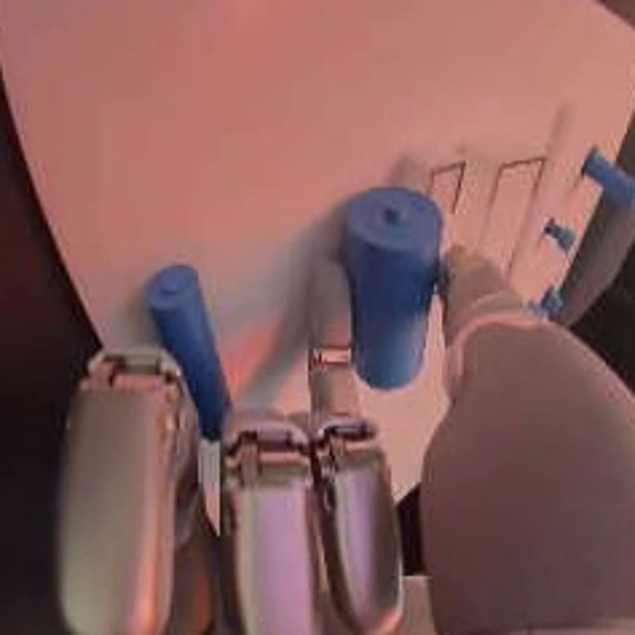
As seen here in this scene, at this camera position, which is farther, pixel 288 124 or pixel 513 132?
pixel 513 132

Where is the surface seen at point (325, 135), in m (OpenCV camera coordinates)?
(0.001, -0.044, 0.106)

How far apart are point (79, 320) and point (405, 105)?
0.112 metres

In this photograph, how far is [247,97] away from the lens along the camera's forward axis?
0.089 m

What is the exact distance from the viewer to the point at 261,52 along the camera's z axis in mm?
84

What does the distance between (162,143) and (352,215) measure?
0.194 feet

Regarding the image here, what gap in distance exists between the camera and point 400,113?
116 millimetres

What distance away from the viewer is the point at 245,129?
0.306ft

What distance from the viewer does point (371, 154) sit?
119 mm

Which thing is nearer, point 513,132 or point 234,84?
point 234,84

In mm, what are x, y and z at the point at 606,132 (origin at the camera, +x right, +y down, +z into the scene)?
(208, -122, 204)

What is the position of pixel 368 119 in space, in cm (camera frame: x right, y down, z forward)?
(1.4, -5.1, 11.1)

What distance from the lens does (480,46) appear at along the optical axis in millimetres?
115

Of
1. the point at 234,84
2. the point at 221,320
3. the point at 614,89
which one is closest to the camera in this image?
the point at 234,84

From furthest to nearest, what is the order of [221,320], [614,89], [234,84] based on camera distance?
[614,89]
[221,320]
[234,84]

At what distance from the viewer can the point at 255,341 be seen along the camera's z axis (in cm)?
13.3

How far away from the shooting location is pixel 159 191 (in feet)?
0.290

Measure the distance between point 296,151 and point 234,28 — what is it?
0.112ft

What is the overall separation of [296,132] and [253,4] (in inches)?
1.25

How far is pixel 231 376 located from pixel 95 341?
5.1 centimetres

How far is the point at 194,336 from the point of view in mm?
94

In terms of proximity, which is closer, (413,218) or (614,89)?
(413,218)
